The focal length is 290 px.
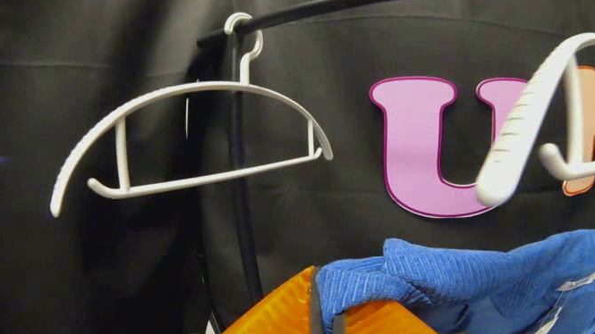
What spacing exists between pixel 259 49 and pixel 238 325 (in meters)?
0.272

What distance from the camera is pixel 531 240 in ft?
1.344

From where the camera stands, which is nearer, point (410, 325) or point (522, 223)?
point (410, 325)

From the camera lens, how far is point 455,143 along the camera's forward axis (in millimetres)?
434

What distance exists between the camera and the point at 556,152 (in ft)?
0.231

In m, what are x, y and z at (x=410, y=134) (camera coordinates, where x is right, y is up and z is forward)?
(0.188, 0.060, 0.448)

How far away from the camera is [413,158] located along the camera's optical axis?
0.452 m

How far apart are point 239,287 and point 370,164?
15.61 inches

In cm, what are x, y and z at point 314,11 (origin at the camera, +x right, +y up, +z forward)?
(1.2, 15.2, 21.3)

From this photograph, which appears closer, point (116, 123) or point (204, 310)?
point (116, 123)

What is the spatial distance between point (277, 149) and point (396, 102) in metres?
0.227

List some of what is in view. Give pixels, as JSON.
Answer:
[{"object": "blue ribbed garment", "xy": [523, 276]}]

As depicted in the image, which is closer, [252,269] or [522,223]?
[252,269]

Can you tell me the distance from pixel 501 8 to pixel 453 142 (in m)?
0.322

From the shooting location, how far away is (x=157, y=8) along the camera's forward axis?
0.335 metres

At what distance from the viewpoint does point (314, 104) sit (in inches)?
19.06

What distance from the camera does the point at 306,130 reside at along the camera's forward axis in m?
0.491

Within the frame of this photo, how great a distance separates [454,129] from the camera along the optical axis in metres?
0.430
